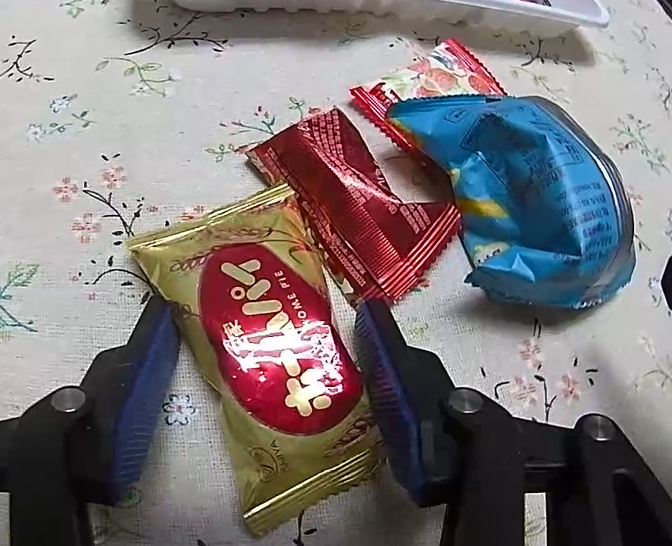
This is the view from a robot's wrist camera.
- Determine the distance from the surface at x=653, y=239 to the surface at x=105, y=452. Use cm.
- That's roughly 22.3 cm.
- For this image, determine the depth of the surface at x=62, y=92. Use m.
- The surface at x=62, y=92 sits about 0.154 m away.
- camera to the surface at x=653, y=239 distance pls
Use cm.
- It's 18.3 cm away.
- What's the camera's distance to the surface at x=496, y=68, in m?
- 0.213 m, roughly.
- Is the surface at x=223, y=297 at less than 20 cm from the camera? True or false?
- True
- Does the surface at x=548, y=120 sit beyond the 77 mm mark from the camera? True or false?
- True
